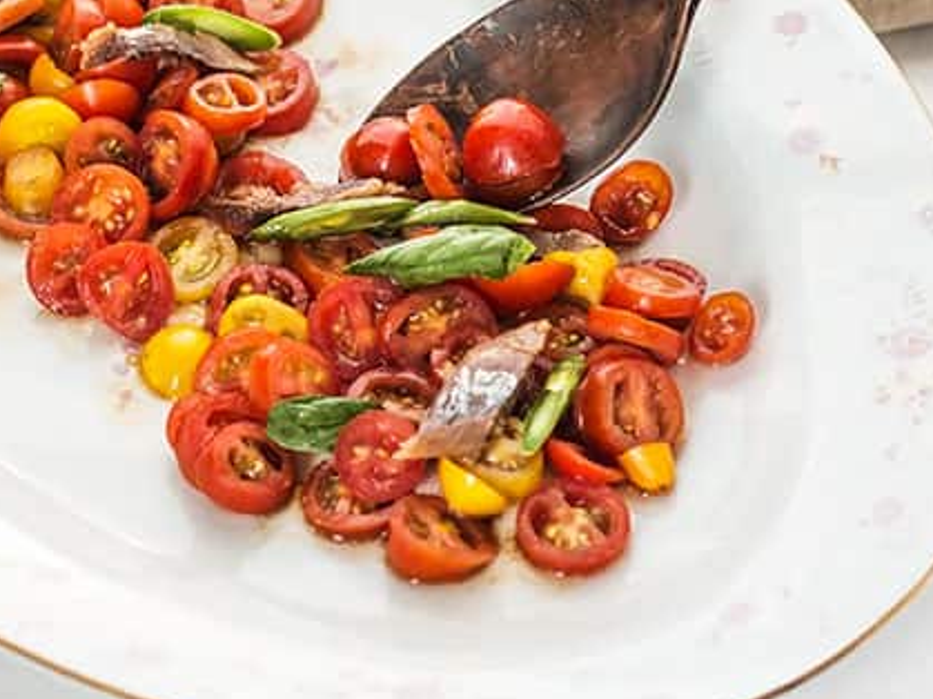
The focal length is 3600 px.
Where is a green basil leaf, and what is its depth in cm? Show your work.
Position in the image: (448, 257)
Opposite edges: (348, 268), (533, 245)
Size in the image = sqrt((533 - 348)^2 + (268 - 245)^2) = 186 px
Physical size: about 3.7 cm
Distance from the camera = focal length * physical size / size in the image = 3600 * 3.7 / 186 = 71.6 cm
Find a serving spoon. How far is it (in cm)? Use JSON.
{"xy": [649, 18], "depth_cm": 76.0}
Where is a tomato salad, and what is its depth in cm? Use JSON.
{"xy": [263, 257], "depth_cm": 73.0}
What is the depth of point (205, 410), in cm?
68.8
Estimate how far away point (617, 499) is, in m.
0.688
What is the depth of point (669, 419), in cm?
70.3
